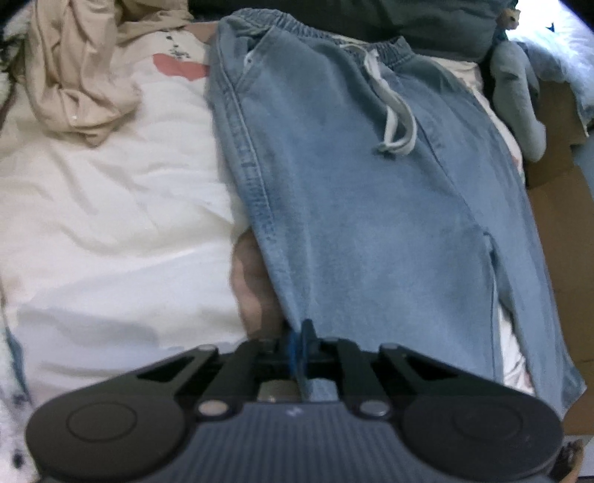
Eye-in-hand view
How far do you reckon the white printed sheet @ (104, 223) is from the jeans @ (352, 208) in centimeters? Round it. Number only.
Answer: 17
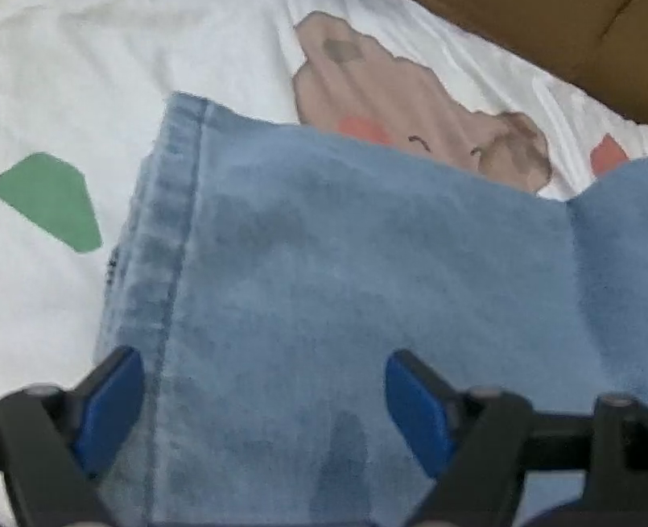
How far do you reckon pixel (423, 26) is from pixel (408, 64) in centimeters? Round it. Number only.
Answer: 8
